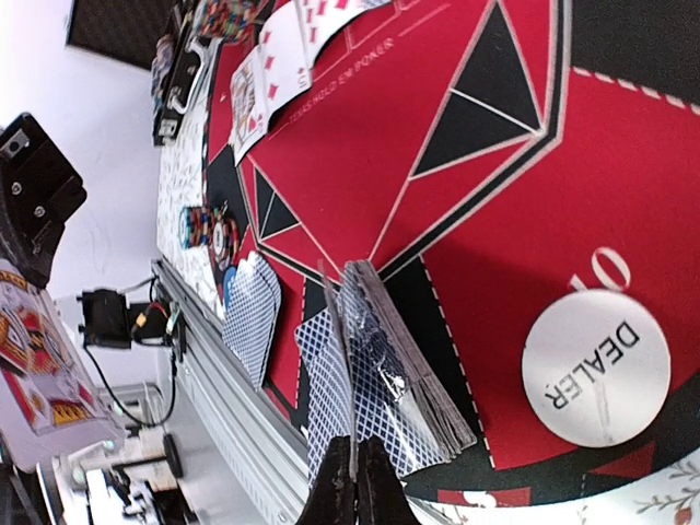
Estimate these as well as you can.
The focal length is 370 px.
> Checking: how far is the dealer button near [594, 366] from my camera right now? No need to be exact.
9 cm.
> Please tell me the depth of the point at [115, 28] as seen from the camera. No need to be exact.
49 cm.
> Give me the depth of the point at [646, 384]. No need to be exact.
7 cm.
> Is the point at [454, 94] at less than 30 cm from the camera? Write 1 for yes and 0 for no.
1
